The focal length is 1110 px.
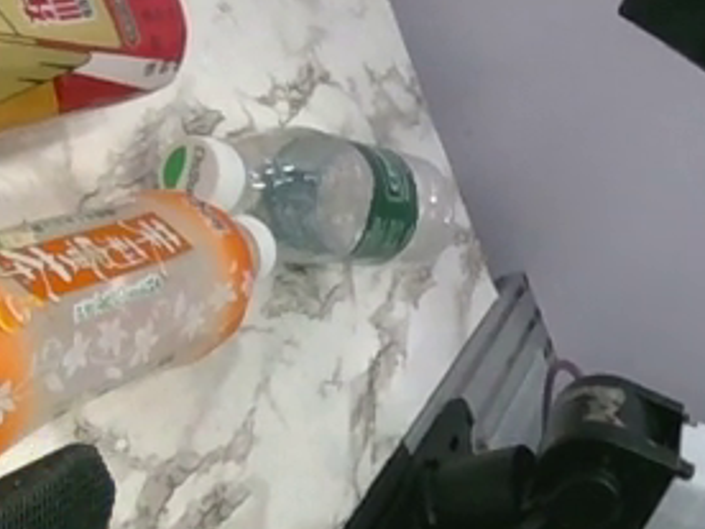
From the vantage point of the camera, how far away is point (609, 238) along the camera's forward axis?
866 millimetres

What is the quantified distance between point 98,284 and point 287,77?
0.320m

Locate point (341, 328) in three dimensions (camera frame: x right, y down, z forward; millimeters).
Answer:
(-4, 35, 610)

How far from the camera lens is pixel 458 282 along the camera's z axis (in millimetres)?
791

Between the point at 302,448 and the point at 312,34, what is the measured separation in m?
0.267

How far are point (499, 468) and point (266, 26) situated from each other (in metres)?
0.276

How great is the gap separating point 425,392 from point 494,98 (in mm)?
273

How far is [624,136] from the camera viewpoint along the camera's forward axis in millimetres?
833

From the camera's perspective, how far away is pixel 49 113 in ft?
1.202

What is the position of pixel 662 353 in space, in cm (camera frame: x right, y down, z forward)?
(25.5, 7.3, 88.3)

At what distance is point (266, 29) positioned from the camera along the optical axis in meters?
0.628

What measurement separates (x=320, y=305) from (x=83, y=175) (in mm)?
180

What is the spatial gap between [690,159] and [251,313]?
0.429 meters

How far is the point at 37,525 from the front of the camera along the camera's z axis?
0.418 ft

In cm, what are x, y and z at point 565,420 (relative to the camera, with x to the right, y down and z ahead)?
(11.6, 8.4, 58.5)

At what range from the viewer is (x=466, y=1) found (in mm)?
839

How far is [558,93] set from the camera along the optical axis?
83.9 centimetres

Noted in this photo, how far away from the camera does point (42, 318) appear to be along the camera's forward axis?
0.313 m
